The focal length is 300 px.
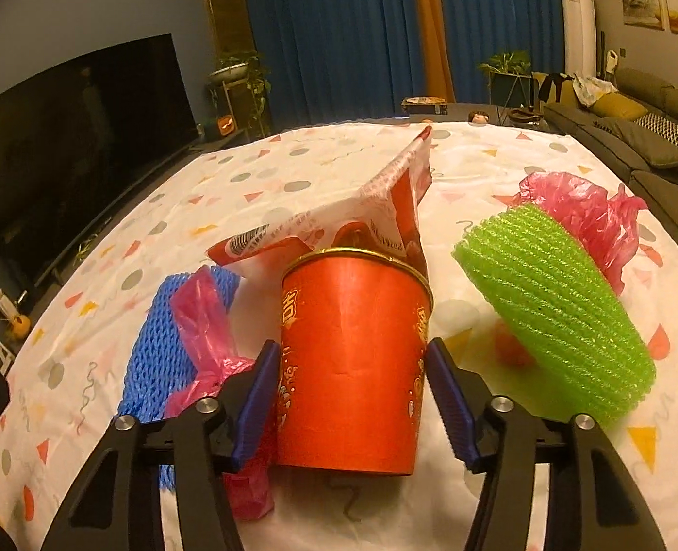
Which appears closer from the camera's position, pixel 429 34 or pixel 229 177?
pixel 229 177

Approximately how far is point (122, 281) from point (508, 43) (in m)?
3.327

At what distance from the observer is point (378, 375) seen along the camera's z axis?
94 mm

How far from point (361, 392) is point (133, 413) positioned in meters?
0.145

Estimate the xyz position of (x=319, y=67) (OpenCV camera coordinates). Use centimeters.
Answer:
(-22.6, -208.8, 249.6)

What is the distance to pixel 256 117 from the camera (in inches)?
78.03

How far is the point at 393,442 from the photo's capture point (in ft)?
0.283

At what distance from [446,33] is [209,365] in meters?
3.171

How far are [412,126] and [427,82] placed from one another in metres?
2.650

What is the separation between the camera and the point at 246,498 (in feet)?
0.294

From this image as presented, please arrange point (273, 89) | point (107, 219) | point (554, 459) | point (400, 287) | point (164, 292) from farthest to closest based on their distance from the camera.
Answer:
point (273, 89) → point (107, 219) → point (164, 292) → point (400, 287) → point (554, 459)

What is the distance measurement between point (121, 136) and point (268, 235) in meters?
1.636

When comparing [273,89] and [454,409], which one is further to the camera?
[273,89]

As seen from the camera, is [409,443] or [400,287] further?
[400,287]

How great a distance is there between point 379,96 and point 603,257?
3.064m

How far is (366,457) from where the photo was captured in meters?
0.081

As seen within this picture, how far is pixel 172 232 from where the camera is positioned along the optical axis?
0.316 m

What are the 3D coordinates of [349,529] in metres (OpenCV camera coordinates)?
(0.003, 0.106, 0.092)

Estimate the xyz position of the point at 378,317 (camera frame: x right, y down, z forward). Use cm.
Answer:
(1.4, 1.5, 10.4)

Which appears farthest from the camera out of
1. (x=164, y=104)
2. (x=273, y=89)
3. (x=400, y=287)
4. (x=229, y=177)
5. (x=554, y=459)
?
(x=273, y=89)

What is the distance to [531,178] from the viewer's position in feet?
0.493

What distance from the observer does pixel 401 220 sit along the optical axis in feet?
0.406

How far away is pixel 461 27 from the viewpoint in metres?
1.922
